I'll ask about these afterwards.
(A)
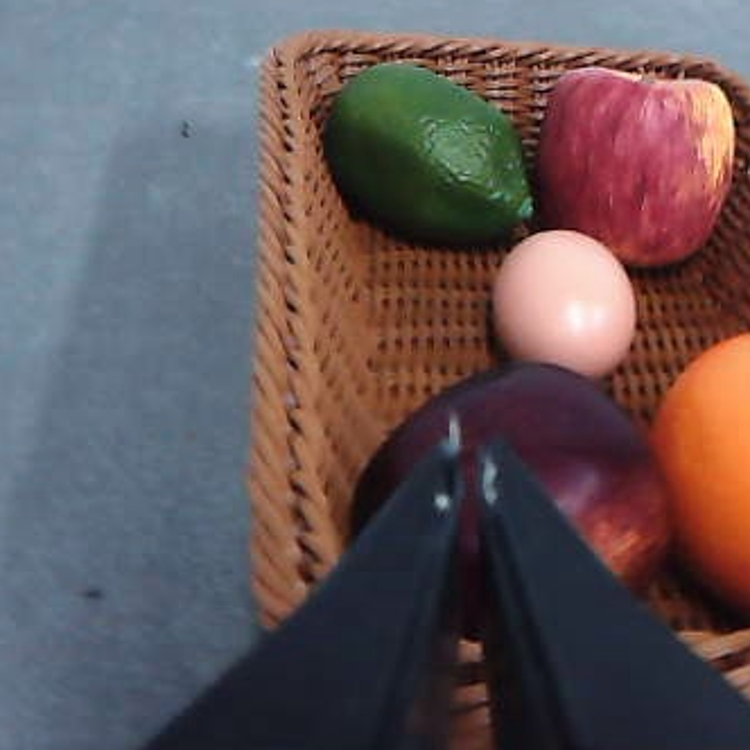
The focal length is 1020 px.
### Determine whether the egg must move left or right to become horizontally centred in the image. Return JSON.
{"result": "left"}

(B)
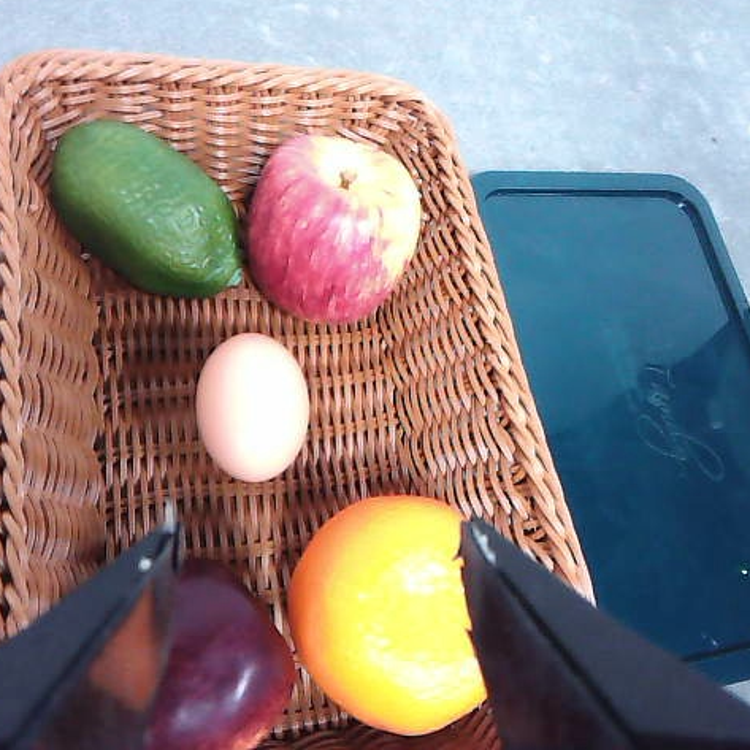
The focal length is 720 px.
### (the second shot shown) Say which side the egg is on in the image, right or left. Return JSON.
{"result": "left"}

